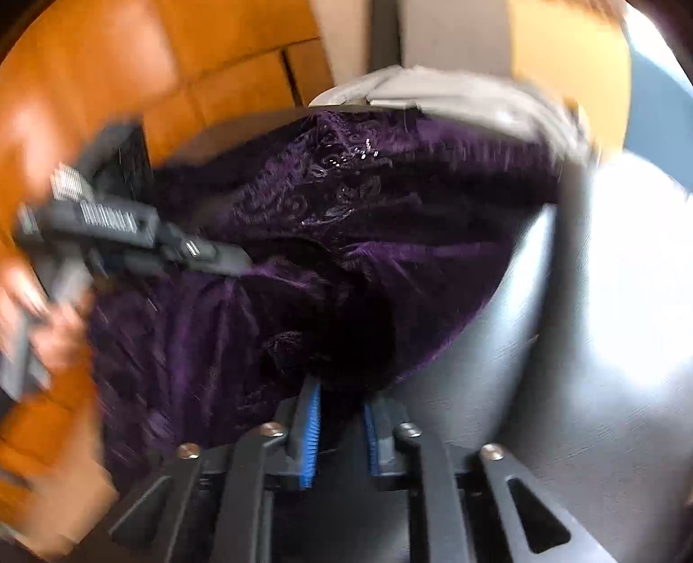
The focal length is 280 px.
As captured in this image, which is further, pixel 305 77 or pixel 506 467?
pixel 305 77

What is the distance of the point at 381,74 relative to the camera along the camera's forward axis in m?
0.635

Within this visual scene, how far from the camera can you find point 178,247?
0.150 m

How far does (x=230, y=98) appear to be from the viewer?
2.666 ft

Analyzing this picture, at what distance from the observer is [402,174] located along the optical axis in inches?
8.24

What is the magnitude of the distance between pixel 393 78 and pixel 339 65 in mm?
698

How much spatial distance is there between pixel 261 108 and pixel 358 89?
1.698 feet

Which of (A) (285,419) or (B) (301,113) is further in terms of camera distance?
(B) (301,113)

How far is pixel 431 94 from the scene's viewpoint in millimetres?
528

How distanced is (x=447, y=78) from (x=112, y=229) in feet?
2.493

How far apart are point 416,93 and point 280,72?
0.717 m

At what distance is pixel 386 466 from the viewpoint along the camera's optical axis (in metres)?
0.062

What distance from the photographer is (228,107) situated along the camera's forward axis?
0.824 metres

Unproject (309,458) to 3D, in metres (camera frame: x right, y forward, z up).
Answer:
(-0.010, 0.065, -0.048)

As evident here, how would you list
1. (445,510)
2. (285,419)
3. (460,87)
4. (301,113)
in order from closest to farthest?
(445,510) < (285,419) < (301,113) < (460,87)

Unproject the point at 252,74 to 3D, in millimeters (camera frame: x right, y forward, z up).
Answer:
(-358, 826, 825)

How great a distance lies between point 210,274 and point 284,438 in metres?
0.136

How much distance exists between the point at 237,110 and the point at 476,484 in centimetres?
116.6

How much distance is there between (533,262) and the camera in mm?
151

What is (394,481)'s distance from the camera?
0.196ft

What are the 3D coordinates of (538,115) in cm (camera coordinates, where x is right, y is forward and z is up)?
(43.2, 43.3, 38.6)

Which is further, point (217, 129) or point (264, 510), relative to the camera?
point (217, 129)

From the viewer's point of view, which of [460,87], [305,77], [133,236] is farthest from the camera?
[305,77]
